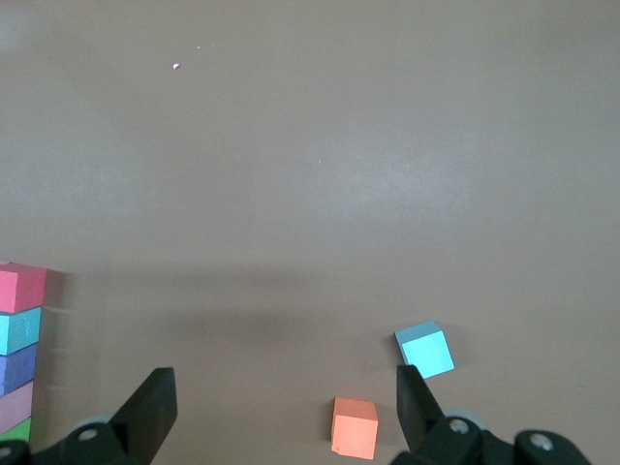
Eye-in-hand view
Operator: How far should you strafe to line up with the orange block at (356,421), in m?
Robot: right: 0.078m
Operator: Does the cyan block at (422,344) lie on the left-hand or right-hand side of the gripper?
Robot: right
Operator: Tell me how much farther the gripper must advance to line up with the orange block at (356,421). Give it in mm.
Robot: approx. 355mm
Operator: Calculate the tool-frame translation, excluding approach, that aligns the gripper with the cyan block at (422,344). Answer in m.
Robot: right: 0.172m, down: 0.141m
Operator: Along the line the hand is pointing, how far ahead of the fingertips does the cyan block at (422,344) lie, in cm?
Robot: approx. 35.6cm
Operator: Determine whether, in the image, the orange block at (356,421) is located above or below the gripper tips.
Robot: below
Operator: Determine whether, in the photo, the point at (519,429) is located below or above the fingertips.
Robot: below
